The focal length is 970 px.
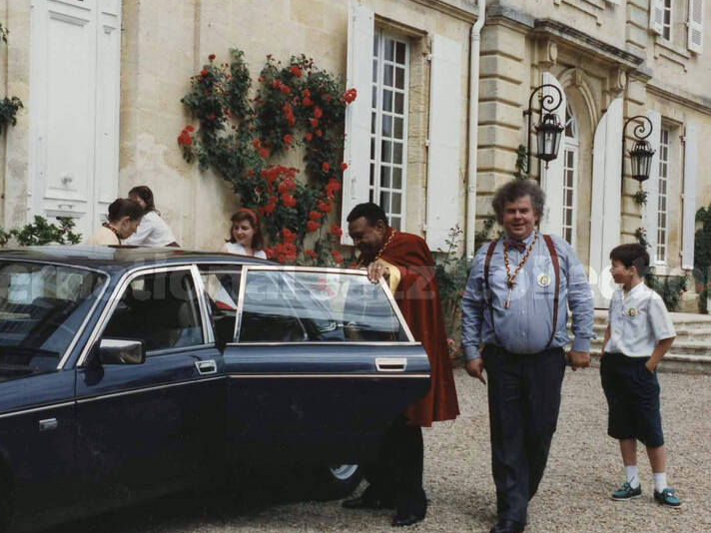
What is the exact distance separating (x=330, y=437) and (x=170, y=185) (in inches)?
211

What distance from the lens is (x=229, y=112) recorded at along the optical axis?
9.89 meters

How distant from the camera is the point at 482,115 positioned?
1331 cm

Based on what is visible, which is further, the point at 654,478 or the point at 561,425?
the point at 561,425

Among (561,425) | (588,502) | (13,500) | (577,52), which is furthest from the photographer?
(577,52)

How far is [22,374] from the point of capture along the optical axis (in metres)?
3.76

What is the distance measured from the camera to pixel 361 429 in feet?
15.5

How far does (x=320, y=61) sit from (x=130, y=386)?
7.51m

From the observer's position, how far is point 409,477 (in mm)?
4941

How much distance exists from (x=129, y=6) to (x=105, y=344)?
6.12m

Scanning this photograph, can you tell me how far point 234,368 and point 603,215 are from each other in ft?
40.6

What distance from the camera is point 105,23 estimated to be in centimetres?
911

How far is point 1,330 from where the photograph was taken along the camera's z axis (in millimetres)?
4094

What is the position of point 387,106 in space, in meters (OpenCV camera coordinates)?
(0.41, -2.04, 12.35)

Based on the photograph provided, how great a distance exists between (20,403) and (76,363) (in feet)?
1.11

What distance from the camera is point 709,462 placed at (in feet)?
22.7

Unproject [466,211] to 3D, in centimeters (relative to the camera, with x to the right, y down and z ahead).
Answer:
(152, -75, 1319)

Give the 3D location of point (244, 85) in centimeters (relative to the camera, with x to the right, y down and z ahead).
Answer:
(-115, -187, 995)

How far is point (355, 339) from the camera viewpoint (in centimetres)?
488

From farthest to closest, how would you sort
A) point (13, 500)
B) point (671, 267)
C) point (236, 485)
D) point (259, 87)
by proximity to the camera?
1. point (671, 267)
2. point (259, 87)
3. point (236, 485)
4. point (13, 500)

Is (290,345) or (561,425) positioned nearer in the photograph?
(290,345)

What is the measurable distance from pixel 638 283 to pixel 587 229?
405 inches

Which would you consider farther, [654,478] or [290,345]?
[654,478]
